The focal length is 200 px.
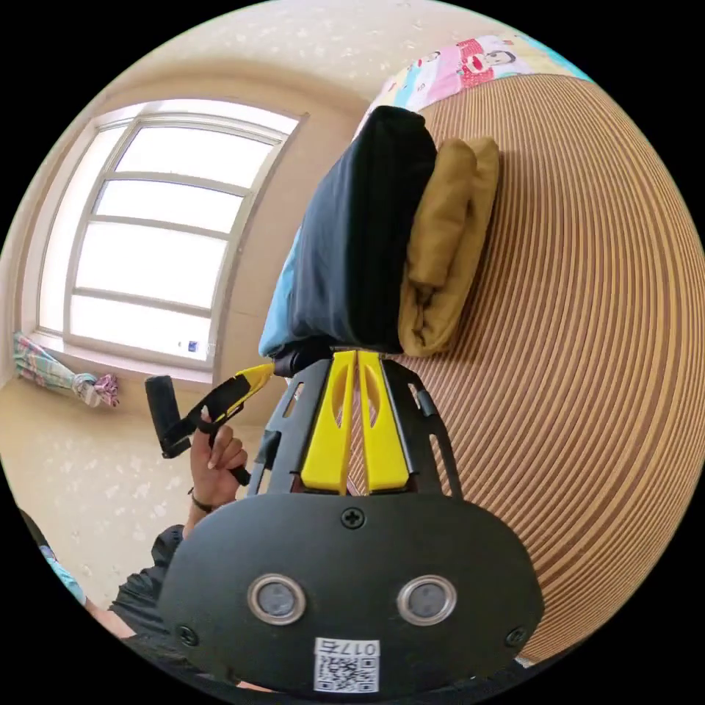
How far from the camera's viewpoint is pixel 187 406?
97.5 cm

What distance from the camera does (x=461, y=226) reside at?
0.345ft

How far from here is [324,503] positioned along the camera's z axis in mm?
47

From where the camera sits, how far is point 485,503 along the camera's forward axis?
0.106 meters

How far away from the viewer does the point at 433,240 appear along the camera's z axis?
0.113 metres

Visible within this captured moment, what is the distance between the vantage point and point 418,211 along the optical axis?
110mm

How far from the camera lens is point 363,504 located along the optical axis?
0.047 metres

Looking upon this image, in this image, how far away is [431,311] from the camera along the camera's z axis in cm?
13.3

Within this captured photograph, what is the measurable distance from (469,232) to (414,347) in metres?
0.091

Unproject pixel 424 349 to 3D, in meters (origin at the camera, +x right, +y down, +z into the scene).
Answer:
(0.049, -0.008, 0.134)

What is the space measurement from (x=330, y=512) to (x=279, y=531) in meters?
0.015

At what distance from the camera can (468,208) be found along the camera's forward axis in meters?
0.104

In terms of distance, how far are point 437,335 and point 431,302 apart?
25mm

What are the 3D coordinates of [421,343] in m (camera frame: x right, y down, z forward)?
(0.048, -0.013, 0.137)

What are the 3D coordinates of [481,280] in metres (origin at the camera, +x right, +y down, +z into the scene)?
(0.101, -0.064, 0.135)

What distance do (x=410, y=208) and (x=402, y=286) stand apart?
5.6cm
